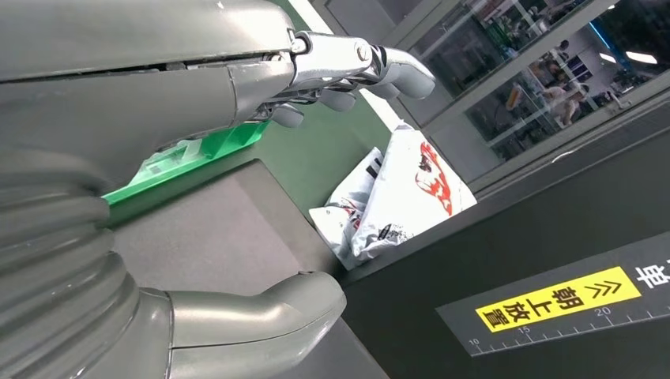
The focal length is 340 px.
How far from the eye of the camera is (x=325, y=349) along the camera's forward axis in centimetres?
28.0

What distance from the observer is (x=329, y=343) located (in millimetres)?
285
